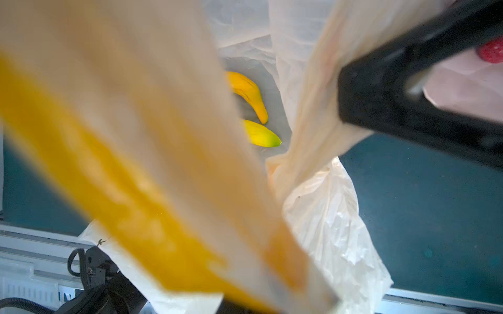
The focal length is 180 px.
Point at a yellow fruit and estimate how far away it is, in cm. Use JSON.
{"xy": [262, 138], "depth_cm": 26.3}
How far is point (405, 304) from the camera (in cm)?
25.6
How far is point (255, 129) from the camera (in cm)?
26.3
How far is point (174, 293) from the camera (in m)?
0.186
